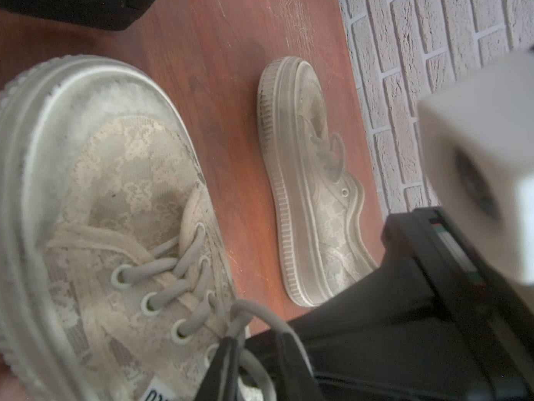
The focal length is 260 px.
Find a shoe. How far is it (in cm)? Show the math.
Pixel: (327, 260)
Endpoints: (271, 186), (349, 173)
Span in the image = sqrt((349 - 271)^2 + (186 - 173)^2) = 79 px
True span ≈ 8.0 cm
Depth = focal length * true span / span in the image = 260 * 8.0 / 79 = 26.3 cm
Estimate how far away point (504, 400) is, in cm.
7.3
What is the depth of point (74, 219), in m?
0.093
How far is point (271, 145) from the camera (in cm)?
25.6
